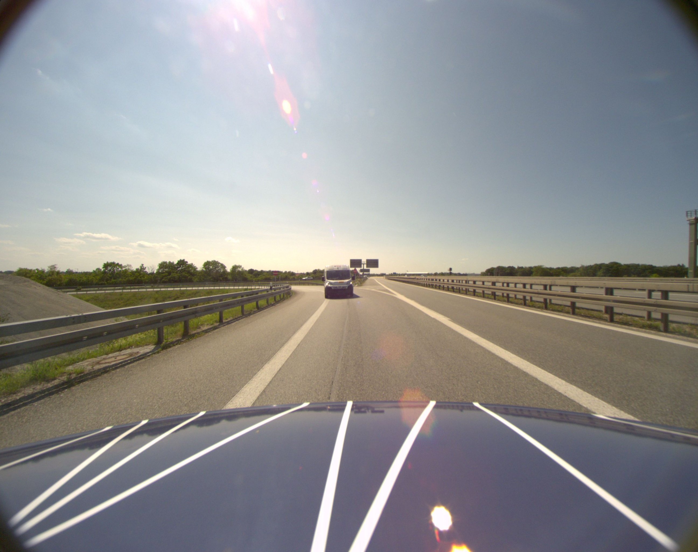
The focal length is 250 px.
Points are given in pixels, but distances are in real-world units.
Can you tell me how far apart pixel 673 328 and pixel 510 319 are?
427cm

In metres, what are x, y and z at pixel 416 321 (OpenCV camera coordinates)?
(2.27, 1.48, 8.48)

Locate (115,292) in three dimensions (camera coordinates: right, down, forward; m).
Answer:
(-63.08, 3.66, 65.94)

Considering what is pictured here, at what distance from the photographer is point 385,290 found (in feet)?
82.8

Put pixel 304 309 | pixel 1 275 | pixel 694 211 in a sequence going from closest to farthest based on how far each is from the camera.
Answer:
pixel 304 309 → pixel 694 211 → pixel 1 275

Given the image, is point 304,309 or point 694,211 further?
point 694,211

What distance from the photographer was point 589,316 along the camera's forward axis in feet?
31.2

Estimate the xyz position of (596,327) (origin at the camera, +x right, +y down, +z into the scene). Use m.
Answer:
(7.08, 1.40, 7.06)

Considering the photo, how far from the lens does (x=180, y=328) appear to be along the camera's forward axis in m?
7.10

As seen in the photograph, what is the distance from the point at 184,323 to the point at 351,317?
5429mm

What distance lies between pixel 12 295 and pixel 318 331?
142ft

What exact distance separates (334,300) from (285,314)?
19.7 ft

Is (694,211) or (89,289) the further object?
(89,289)

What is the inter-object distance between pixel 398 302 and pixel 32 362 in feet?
43.0

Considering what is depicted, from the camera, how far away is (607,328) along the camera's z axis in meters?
7.34

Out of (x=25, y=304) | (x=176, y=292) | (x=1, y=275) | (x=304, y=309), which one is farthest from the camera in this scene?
(x=176, y=292)

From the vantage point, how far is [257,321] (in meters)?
9.37

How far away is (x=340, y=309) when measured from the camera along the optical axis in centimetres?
1218

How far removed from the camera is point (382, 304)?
44.4 ft

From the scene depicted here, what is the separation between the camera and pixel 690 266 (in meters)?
33.1

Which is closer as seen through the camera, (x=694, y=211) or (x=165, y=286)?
(x=694, y=211)

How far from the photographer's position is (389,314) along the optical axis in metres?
10.00

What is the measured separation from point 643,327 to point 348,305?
424 inches
